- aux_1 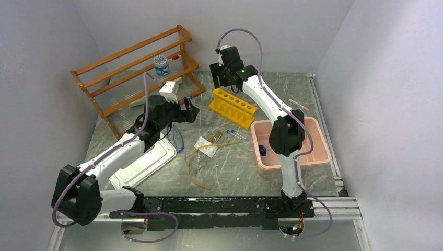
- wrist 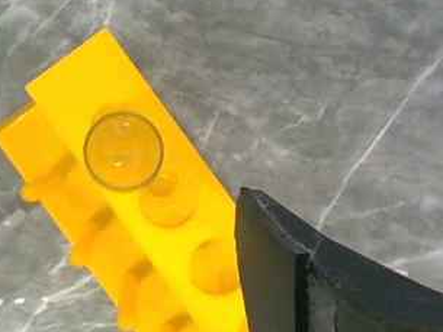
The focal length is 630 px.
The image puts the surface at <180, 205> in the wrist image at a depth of 240 mm.
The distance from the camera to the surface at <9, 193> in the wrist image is 318 mm.
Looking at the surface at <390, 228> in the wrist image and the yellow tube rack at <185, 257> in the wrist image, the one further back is the surface at <390, 228> in the wrist image.
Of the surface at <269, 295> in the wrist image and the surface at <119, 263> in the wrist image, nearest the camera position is the surface at <269, 295> in the wrist image.
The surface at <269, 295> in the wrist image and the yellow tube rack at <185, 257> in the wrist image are 127 mm apart.
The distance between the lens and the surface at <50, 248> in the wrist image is 324 mm.
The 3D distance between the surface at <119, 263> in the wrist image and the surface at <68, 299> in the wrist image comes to 38 mm.
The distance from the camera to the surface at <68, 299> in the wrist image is 327 mm.
